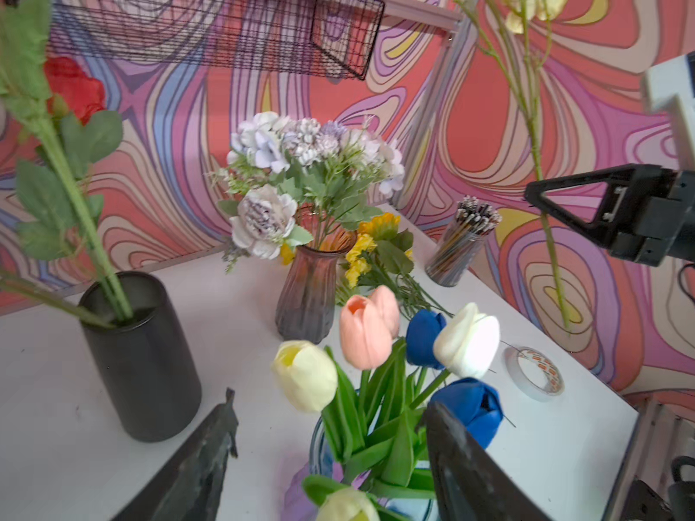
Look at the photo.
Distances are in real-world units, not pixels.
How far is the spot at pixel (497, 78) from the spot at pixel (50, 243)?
81.9 centimeters.

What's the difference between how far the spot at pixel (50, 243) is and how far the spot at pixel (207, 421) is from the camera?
15.7 centimeters.

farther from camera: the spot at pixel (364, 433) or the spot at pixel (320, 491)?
The spot at pixel (364, 433).

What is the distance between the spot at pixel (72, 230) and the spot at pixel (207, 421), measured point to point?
27.7 centimeters.

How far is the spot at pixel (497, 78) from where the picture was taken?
66.9 centimeters.

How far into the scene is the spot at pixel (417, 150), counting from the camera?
87.1 centimeters.

